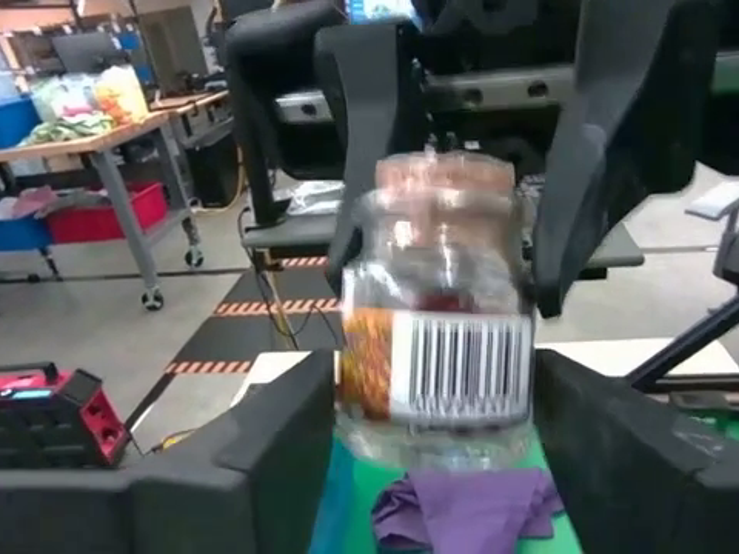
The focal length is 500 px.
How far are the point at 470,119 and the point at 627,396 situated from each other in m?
0.109

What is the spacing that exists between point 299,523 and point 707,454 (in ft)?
0.191

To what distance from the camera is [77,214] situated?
3.045 meters

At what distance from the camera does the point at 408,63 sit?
0.476 feet

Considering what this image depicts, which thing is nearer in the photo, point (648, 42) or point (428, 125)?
point (648, 42)

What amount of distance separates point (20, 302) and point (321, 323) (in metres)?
2.325

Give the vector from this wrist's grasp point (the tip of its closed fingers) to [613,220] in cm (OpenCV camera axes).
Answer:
(4.6, -3.4, 1.2)

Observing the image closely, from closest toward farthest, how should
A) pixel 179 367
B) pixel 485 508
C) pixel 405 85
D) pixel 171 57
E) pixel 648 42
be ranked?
pixel 648 42, pixel 405 85, pixel 485 508, pixel 179 367, pixel 171 57

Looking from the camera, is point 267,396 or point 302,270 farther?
point 302,270

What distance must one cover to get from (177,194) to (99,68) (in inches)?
51.54

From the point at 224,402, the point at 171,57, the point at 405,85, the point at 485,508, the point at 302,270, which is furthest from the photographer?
the point at 171,57

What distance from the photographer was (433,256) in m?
0.089

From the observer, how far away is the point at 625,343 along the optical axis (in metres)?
0.773

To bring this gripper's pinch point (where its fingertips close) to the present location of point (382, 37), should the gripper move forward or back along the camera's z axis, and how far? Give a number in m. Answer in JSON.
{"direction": "forward", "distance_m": 0.027}

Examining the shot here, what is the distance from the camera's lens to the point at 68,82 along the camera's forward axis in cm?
279.7

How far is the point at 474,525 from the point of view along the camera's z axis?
0.518 m

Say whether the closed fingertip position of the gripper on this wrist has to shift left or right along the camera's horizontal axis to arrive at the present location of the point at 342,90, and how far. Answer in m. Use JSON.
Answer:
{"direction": "left", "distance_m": 0.022}

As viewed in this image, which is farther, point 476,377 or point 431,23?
point 431,23

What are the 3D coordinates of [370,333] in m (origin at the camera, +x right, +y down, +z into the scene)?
(0.000, 0.010, 0.091)

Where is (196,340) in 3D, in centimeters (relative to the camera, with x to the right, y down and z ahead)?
(-91.8, 34.1, 268.4)

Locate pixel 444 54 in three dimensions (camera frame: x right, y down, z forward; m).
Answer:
(0.023, -0.069, 0.153)

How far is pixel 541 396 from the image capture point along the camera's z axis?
0.311ft

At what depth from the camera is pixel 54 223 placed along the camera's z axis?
3087 mm

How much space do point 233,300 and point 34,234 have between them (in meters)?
1.303

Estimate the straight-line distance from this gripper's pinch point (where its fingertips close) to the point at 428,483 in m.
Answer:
0.519

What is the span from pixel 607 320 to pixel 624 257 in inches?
62.16

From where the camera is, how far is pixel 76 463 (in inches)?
74.04
